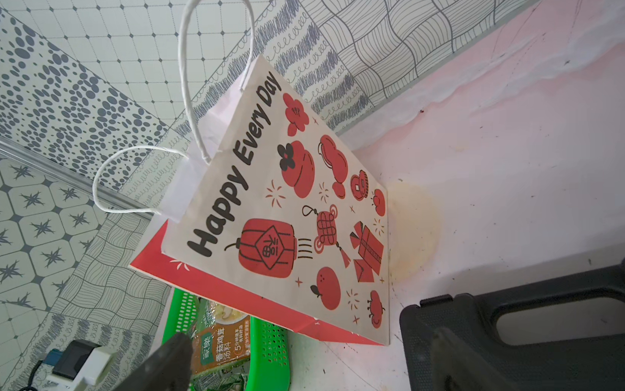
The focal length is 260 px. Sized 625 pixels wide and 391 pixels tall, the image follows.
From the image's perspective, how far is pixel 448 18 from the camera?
44.3 cm

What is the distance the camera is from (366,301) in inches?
11.59

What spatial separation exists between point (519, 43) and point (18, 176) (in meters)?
1.150

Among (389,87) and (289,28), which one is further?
(389,87)

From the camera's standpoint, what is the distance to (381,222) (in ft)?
1.200

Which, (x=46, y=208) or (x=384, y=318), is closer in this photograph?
(x=384, y=318)

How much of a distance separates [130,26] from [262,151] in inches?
17.79

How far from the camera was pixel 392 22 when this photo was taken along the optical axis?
0.449 m

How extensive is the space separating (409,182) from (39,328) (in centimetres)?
89.6

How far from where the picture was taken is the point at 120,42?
1.589 feet

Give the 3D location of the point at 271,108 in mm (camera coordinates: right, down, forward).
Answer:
(-40, -78, 245)

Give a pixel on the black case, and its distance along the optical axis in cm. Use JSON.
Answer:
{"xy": [537, 369], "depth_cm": 17.1}

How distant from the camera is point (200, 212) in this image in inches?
6.90

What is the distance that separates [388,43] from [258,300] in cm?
46.7

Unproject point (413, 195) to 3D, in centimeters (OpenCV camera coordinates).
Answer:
(14.7, 0.0, 37.6)

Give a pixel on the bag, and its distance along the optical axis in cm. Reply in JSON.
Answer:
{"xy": [281, 211], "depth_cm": 22.9}

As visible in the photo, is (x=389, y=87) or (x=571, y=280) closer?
(x=571, y=280)

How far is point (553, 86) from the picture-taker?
0.318 metres

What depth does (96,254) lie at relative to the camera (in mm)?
743
